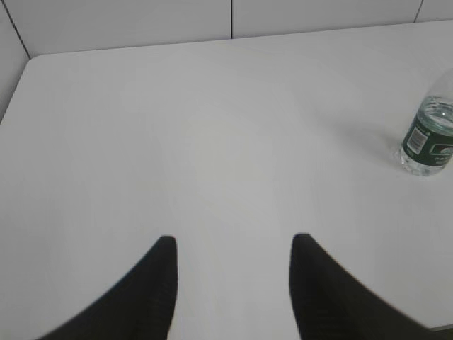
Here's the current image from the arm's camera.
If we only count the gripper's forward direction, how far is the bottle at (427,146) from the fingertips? 307 millimeters from the fingertips.
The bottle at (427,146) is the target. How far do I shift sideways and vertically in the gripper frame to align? The alignment correction needed for the bottle at (427,146) in the tool frame is 240 millimeters to the right and 65 millimeters down.
